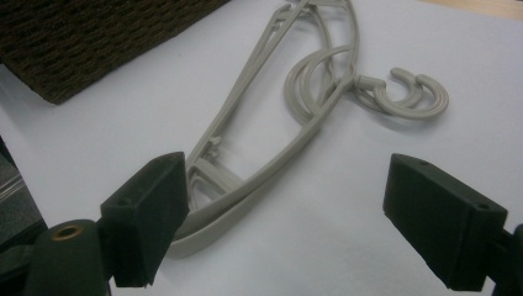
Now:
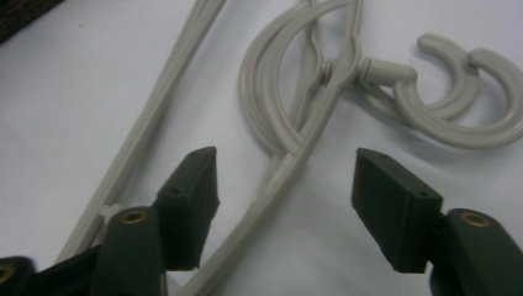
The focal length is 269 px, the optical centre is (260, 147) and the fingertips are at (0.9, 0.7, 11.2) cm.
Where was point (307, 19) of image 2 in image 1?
[325, 56]
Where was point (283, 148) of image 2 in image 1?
[311, 116]
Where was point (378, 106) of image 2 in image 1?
[366, 102]
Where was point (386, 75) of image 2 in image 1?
[369, 83]
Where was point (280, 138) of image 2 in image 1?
[309, 112]
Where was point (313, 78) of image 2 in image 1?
[329, 86]
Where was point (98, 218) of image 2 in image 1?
[207, 143]
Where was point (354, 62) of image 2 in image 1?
[351, 76]
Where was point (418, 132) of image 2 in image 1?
[389, 116]
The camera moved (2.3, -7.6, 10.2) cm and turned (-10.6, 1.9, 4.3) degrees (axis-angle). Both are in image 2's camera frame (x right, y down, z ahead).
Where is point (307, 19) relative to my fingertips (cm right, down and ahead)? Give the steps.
Match in image 1: (325, 56)
Lens distortion: small
Corrected for the turn = (325, 56) rotated by (10.6, -1.9, -4.3) degrees = (311, -8)
Shift in y = -8 - 19 = -27 px
Pixels from centre = -8 - 147 = -155 px
Depth = (focal length * move down - pixels from centre * move ahead) / shift = (269 * (-7.6) - (-155) * 10.2) / (-27) = (-2044.4 - (-1581)) / (-27) = -463.4 / (-27) = 17.2 cm
Right of the camera = (x - centre x) * depth / focal length = (307 - 260) * 17.2 / 269 = 3.0 cm
Down from the camera = (y - centre y) * depth / focal length = (19 - 147) * 17.2 / 269 = -8.2 cm
Offset = (right, down, depth) - fingertips = (3.0, -8.2, 17.2) - (0.9, 0.7, 11.2) = (2.1, -8.9, 6.0) cm
Between the fingers? no
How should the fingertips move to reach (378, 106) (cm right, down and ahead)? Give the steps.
Match in image 1: (366, 102)
Lens distortion: small
Corrected for the turn = (366, 102) rotated by (10.6, -1.9, -4.3) degrees = (355, 42)
Shift in y = 42 - 106 = -64 px
Pixels from centre = 42 - 147 = -105 px
Depth = (focal length * move down - pixels from centre * move ahead) / shift = (269 * (-7.6) - (-105) * 10.2) / (-64) = (-2044.4 - (-1071)) / (-64) = -973.4 / (-64) = 15.2 cm
Right of the camera = (x - centre x) * depth / focal length = (378 - 260) * 15.2 / 269 = 6.7 cm
Down from the camera = (y - centre y) * depth / focal length = (106 - 147) * 15.2 / 269 = -2.3 cm
Offset = (right, down, depth) - fingertips = (6.7, -2.3, 15.2) - (0.9, 0.7, 11.2) = (5.8, -3.0, 4.0) cm
Between the fingers? no
